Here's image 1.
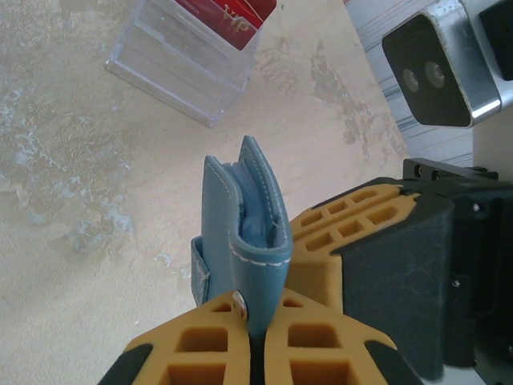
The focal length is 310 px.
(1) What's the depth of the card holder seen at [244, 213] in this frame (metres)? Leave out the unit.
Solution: 0.084
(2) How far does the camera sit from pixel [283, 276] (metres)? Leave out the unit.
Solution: 0.066
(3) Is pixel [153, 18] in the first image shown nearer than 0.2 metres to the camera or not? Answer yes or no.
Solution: No.
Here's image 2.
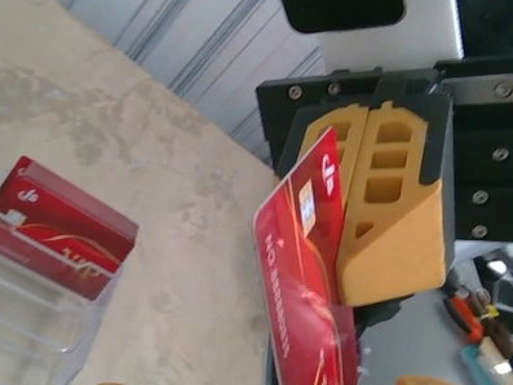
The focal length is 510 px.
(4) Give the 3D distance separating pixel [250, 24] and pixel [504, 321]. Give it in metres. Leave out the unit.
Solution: 0.860
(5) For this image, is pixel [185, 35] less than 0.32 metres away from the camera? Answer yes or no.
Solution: No.
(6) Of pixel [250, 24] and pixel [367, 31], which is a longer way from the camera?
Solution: pixel [250, 24]
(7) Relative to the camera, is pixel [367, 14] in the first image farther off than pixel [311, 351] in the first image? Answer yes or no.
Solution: Yes.
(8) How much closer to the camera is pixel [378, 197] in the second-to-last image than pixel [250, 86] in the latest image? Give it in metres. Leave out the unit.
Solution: 0.610
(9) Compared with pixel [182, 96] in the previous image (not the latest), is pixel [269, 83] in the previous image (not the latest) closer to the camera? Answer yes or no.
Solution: No.
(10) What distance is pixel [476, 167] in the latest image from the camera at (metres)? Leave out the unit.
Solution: 0.183
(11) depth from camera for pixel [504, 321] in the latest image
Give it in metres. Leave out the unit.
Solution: 1.097
